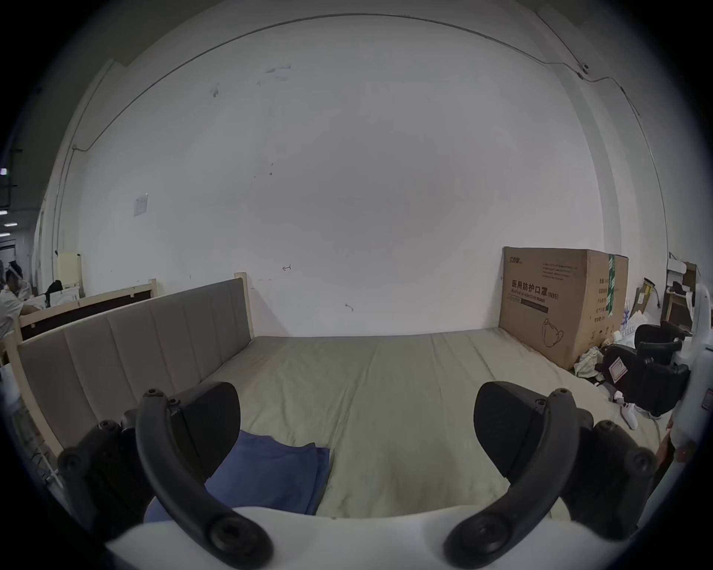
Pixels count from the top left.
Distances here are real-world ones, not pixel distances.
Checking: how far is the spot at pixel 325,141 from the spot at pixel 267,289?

88.0 cm

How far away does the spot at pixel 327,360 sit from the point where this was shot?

85.9 cm

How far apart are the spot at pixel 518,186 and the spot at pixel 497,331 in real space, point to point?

90.9 cm

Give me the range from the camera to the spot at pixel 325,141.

97.6 cm

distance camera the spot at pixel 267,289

110.7 cm

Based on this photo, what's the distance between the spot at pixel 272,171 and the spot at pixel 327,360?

103.1 cm

